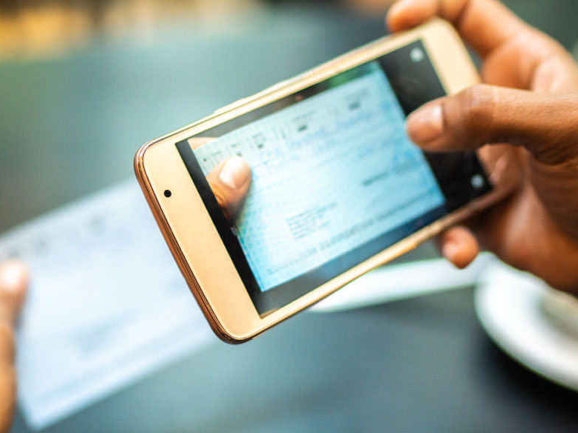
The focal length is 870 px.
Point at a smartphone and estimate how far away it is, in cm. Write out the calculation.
Position in the image: (315, 182)
Endpoints: (179, 265), (478, 78)
Span in pixels = sqrt((478 - 179)^2 + (265 - 78)^2) = 353 px
True span ≈ 13.5 cm
Depth = focal length * true span / span in pixels = 870 * 13.5 / 353 = 33.3 cm
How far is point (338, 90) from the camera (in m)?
0.34
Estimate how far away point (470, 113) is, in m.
0.31
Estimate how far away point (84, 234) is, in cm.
37.5
